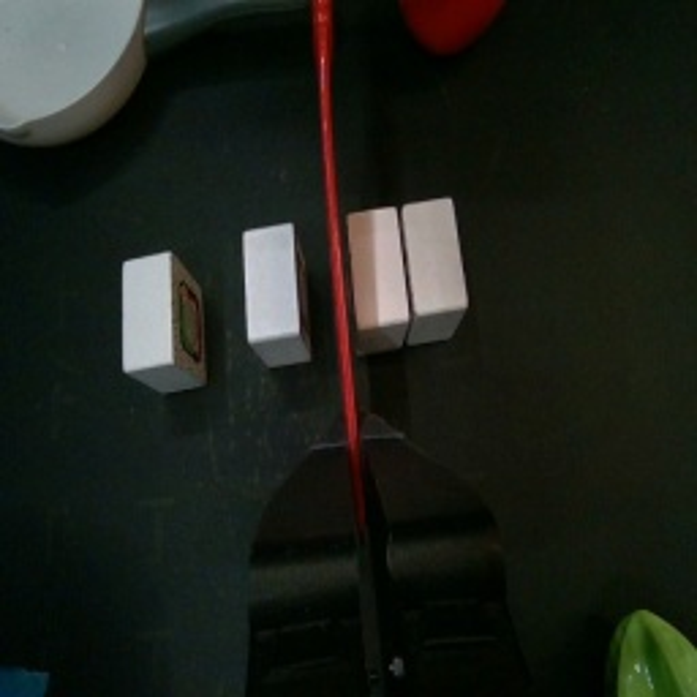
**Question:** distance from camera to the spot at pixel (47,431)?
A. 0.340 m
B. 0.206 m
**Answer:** B.

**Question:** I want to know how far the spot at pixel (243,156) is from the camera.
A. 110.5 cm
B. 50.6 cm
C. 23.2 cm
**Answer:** C.

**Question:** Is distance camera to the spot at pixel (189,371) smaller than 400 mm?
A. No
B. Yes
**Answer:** B.

